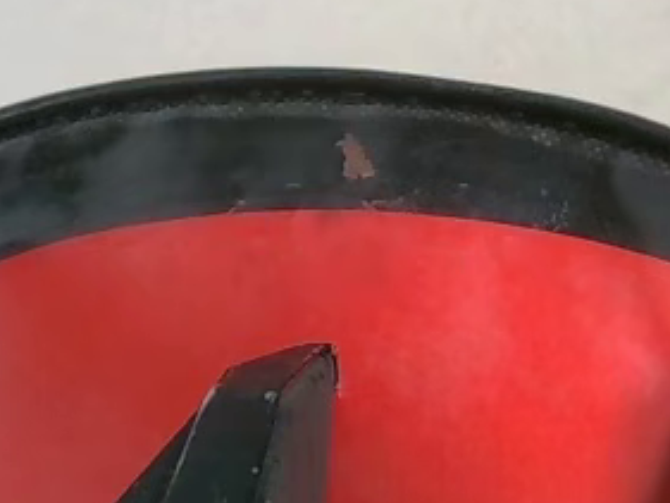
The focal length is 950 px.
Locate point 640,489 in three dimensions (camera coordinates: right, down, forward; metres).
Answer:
(0.032, 0.025, 0.096)

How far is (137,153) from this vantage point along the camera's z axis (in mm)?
127

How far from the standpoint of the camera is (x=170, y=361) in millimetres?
114

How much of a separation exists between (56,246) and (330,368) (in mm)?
40

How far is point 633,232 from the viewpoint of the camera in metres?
0.114

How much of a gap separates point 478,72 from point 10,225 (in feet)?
0.230

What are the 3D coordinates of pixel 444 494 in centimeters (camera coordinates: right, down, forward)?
(1.2, 2.6, 9.8)

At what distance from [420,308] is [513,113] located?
0.101 feet

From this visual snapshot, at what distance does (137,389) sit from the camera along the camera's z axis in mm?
112

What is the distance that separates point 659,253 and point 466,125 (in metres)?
0.030

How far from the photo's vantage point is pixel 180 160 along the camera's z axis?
0.414ft

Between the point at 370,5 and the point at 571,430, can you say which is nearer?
the point at 571,430

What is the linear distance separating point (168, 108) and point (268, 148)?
16mm

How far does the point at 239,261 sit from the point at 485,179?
32mm

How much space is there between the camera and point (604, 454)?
0.099 meters

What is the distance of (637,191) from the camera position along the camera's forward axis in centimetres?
11.5

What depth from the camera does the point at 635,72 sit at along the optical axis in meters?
0.141

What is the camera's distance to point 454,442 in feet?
0.333

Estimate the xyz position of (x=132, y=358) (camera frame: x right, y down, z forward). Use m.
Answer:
(-0.023, 0.013, 0.114)
